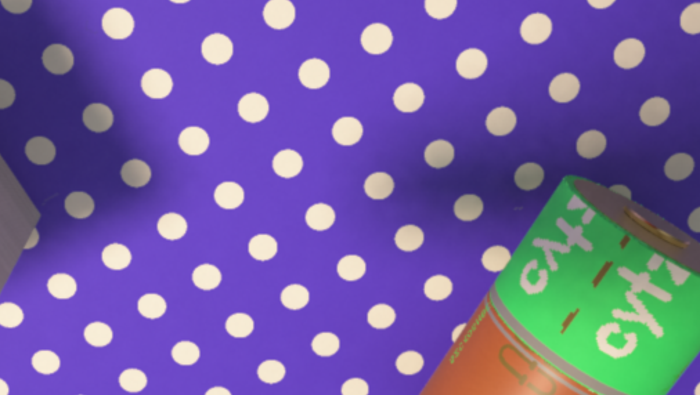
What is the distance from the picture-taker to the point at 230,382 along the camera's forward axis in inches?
6.99

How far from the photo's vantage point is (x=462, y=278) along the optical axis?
6.83 inches

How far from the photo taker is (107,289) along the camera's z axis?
166 millimetres

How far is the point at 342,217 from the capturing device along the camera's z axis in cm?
16.6

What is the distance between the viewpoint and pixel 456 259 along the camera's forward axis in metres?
0.172

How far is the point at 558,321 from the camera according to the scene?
5.75 inches

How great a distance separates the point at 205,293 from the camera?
0.169 metres

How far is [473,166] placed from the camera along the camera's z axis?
164 millimetres

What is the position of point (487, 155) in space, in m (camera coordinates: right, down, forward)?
(0.025, -0.008, 0.164)

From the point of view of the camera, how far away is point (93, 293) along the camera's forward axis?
0.166 metres

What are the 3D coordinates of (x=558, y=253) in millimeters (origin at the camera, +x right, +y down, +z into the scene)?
(33, 9, 147)
